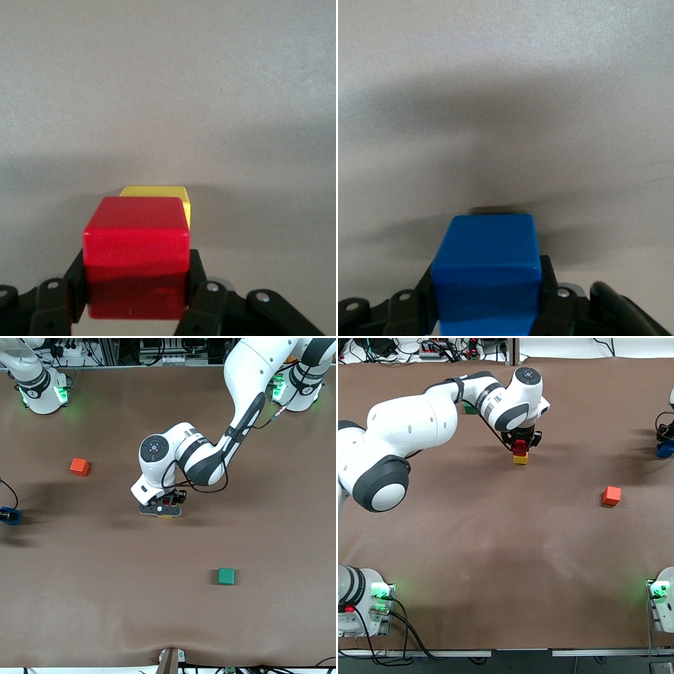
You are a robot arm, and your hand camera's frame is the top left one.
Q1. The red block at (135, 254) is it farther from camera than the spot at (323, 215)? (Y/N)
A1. N

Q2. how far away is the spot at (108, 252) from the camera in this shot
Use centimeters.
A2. about 12.6cm

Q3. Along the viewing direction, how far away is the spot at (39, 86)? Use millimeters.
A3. about 217mm

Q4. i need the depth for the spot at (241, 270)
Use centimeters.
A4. about 24.0cm

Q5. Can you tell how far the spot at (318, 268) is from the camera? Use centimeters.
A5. about 23.8cm

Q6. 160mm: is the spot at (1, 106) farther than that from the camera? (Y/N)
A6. Y

